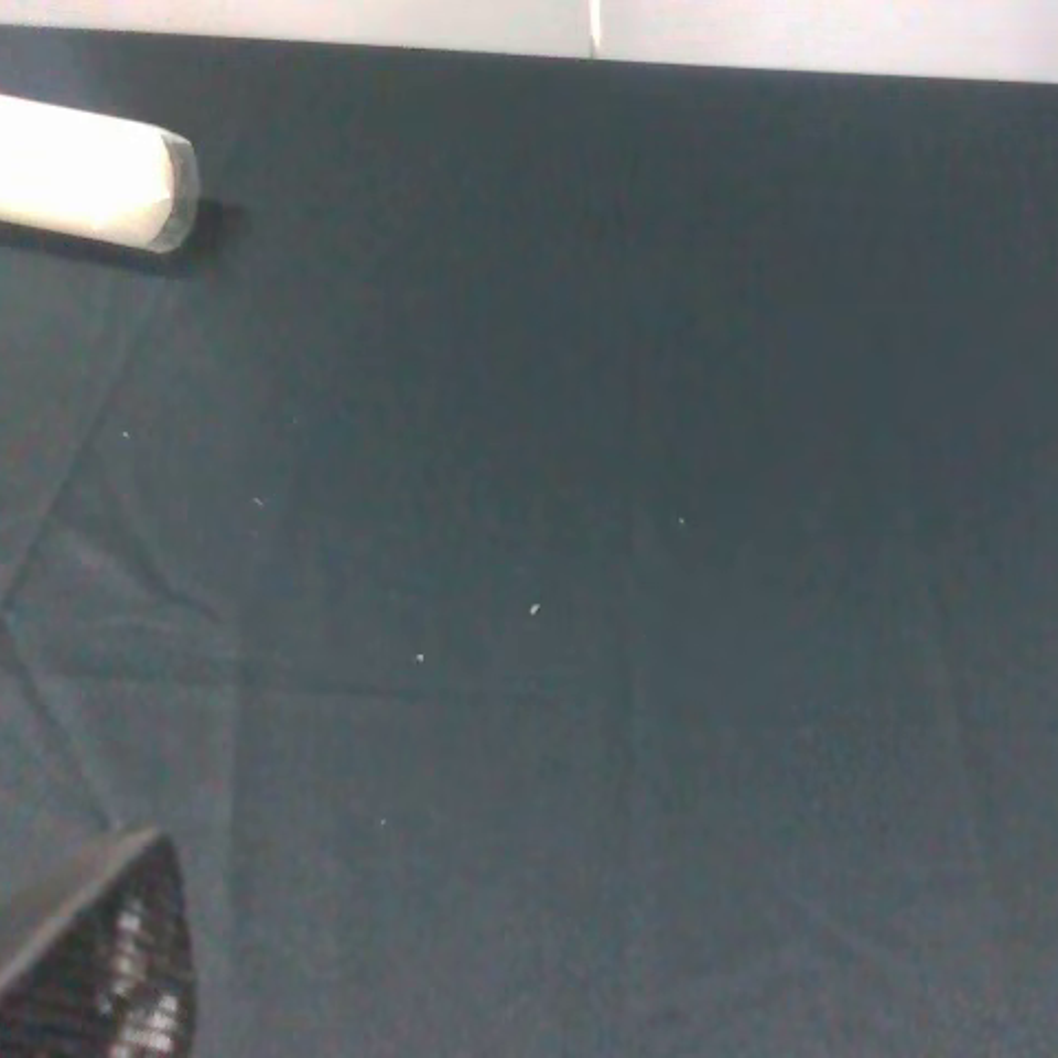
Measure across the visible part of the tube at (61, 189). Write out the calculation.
True size ≈ 5.0 cm
Opposite edges: (53, 234), (78, 111)
Size in pixels = √((78 − 53)² + (234 − 111)²) = 126 px
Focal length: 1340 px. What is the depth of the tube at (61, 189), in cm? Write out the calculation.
Distance from the camera = focal length × true size / size in pixels = 1340 × 5.0 / 126 = 53.2 cm
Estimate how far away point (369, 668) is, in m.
0.43
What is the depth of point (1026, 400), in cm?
50.6
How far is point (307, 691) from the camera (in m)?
0.42
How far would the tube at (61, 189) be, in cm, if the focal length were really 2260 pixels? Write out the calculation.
Distance from the camera = focal length × true size / size in pixels = 2260 × 5.0 / 126 = 89.7 cm
